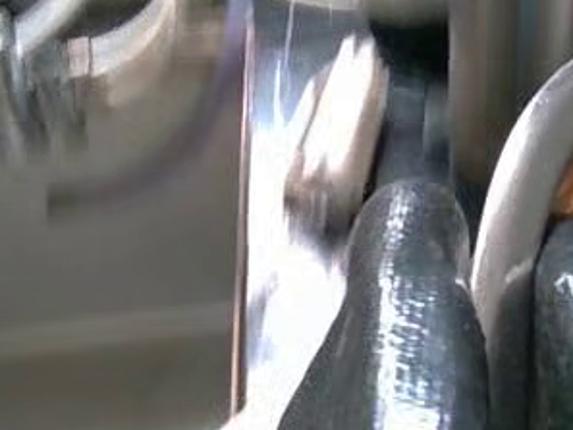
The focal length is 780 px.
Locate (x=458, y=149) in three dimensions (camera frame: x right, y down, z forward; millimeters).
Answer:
(65, -25, 288)

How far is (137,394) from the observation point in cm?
53.5

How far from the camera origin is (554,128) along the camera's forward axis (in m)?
0.10

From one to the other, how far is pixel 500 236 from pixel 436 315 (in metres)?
0.02

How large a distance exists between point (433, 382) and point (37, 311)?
548mm

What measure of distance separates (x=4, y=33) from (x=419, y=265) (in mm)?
291

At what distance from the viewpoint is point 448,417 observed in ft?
0.19

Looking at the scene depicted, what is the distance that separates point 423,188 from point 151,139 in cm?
39.1

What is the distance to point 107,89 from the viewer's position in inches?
13.53

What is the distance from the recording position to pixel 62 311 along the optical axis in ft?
1.88

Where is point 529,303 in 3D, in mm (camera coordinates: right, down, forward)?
(26, 9, 80)

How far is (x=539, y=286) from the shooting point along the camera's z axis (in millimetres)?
79

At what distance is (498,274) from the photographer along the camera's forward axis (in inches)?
3.27

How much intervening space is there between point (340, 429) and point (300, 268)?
21.4 centimetres

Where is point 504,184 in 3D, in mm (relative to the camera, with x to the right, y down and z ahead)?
(26, -4, 91)

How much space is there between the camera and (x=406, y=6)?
35.0 cm

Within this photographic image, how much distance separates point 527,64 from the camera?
9.79 inches

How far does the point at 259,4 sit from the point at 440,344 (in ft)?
1.26
